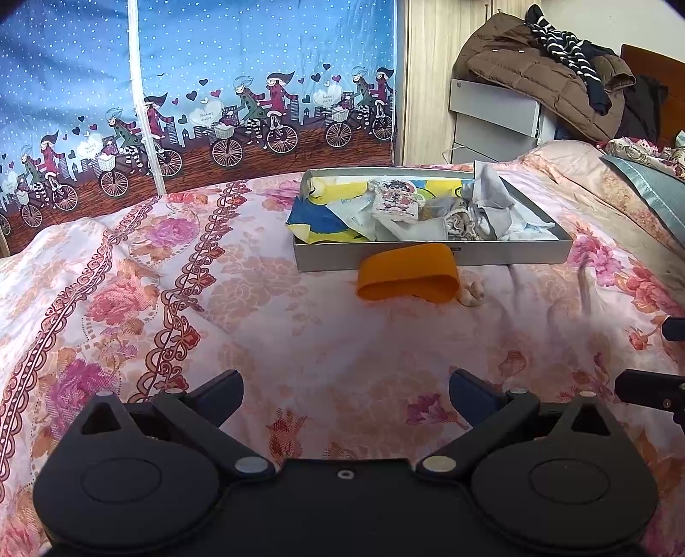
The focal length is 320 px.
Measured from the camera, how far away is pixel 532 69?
0.643m

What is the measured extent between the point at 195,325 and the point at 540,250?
393 millimetres

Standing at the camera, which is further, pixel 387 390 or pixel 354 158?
pixel 354 158

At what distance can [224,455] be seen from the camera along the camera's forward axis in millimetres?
60

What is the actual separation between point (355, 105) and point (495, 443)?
1114 mm

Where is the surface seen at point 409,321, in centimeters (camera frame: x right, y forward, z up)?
(5.4, 27.6, -2.4)

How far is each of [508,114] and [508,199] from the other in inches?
27.58

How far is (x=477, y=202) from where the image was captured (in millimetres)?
372

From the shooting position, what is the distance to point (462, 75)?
0.931m

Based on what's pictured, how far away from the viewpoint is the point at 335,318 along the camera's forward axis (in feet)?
0.927

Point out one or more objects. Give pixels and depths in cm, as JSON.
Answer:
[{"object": "bedspread", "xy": [257, 309], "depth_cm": 29.2}]

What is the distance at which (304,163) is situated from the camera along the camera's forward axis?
3.318 feet

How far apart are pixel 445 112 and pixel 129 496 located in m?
1.400

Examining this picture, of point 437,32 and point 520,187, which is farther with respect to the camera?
point 437,32

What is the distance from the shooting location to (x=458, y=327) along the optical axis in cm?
27.3

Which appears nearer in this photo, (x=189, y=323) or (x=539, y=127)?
(x=189, y=323)

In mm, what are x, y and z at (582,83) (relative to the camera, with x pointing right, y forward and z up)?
(678, 576, 605)

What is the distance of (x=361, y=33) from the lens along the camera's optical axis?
79.7 centimetres
